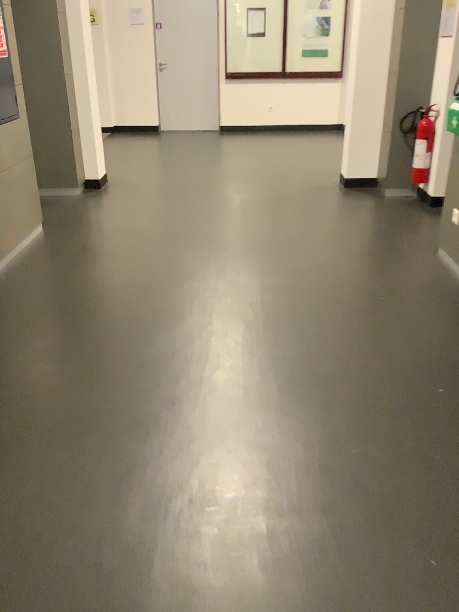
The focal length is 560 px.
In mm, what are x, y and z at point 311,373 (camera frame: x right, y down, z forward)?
(371, 307, 2552)

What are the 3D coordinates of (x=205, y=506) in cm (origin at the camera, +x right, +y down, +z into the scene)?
(-8, 65, 183)

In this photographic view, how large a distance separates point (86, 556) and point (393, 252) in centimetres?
304

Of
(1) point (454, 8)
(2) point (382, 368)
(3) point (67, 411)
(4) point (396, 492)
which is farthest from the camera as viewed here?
(1) point (454, 8)

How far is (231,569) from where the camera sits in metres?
1.62

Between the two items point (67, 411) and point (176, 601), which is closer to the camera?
point (176, 601)

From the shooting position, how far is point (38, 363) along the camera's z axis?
263cm

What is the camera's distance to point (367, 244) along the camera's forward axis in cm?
415

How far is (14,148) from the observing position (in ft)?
11.9

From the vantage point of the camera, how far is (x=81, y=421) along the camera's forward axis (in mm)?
2248

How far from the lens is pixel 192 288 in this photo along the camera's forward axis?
3395mm

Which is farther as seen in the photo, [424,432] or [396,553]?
[424,432]

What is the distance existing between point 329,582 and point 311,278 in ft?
7.19

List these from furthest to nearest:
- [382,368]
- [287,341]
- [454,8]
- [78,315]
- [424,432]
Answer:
1. [454,8]
2. [78,315]
3. [287,341]
4. [382,368]
5. [424,432]

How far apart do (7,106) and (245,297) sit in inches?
77.3

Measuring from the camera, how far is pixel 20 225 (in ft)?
12.5

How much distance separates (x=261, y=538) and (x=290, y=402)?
720 mm

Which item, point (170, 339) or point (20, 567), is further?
point (170, 339)

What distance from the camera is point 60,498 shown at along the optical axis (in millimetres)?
1871

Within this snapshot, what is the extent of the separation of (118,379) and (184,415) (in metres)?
0.42

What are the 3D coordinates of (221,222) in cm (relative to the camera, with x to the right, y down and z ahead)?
(-7, -68, 459)

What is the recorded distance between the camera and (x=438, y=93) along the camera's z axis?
3724 millimetres

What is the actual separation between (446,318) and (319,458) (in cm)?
138
